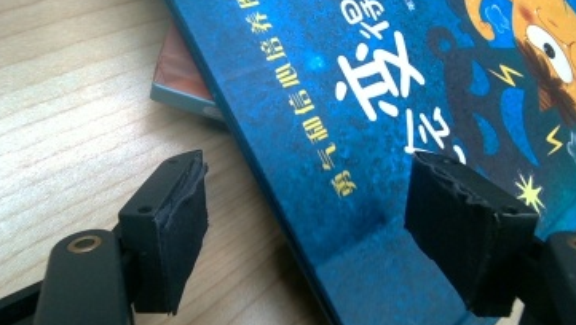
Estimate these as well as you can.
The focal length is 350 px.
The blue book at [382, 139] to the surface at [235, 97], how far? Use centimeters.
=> 4.8 cm
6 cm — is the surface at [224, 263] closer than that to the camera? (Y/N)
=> N
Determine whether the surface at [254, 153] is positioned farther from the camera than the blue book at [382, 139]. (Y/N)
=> N
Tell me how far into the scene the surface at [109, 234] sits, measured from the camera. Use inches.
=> 2.5 in
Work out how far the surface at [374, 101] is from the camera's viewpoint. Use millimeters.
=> 110 mm
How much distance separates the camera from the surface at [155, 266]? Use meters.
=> 0.065 m
